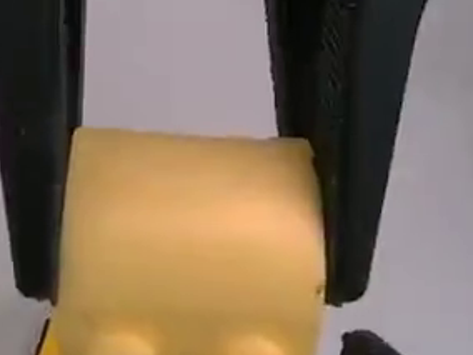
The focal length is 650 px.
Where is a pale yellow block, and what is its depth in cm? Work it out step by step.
Location: (189, 312)
Edges: (53, 318), (318, 333)
Size in the image = sqrt((318 - 53)**2 + (333 - 318)**2) = 265 px
Real size ~ 3.1 cm
Distance = focal length * real size / size in the image = 650 * 3.1 / 265 = 7.6 cm
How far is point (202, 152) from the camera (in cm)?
8.3
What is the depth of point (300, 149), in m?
0.086
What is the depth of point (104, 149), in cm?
8.2
